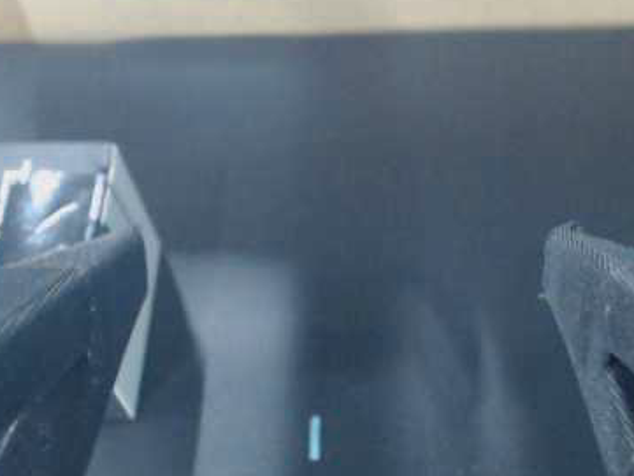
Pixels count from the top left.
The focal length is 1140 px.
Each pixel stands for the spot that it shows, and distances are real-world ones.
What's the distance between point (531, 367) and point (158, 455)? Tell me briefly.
Estimated: 10.5 cm.
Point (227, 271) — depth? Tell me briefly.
Estimated at 34.2 cm.
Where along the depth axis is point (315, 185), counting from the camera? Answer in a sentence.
That's 35.6 cm.
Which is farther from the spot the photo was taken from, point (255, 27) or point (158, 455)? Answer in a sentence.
The farther one is point (255, 27).
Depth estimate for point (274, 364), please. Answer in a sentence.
It's 32.4 cm away.
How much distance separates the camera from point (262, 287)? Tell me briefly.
33.8 cm.
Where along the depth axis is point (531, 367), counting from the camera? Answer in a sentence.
That's 31.4 cm.
